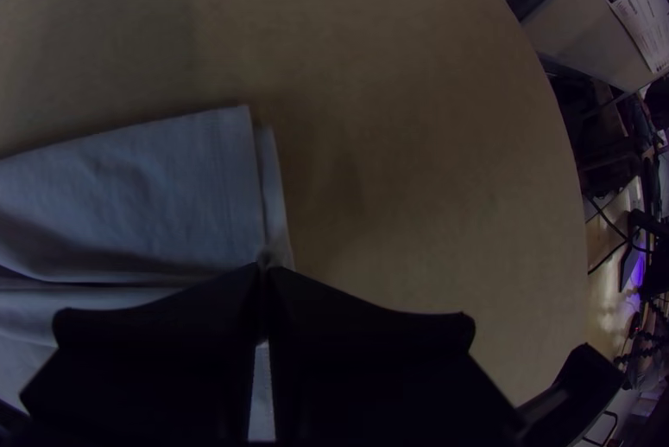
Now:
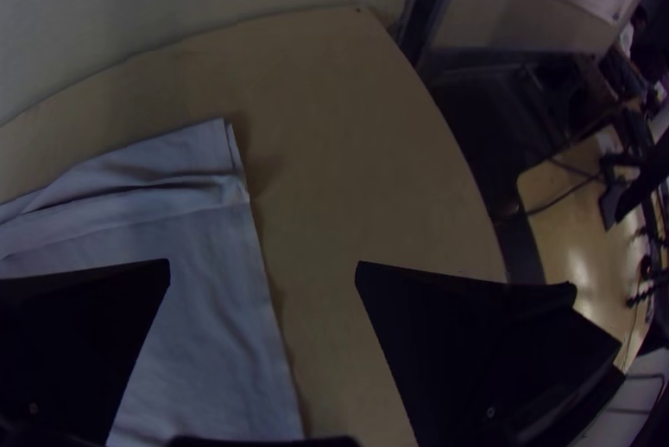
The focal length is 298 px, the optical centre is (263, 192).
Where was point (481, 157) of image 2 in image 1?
hidden
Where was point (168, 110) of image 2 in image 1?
[110, 67]
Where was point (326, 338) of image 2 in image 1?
out of view
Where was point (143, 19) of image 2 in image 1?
out of view
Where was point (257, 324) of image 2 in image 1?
out of view
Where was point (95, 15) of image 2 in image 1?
out of view
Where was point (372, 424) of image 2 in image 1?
out of view
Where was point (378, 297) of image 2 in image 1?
on the gripper
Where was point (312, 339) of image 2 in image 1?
out of view
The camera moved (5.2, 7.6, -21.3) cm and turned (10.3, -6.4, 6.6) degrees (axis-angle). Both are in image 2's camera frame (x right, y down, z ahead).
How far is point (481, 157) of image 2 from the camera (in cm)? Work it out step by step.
Match in image 1: hidden, so can't triangulate
Depth ≈ 111.5 cm
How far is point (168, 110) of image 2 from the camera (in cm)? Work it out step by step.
Match in image 1: (110, 67)
Lens distortion: too large to triangulate
Depth ≈ 36.3 cm
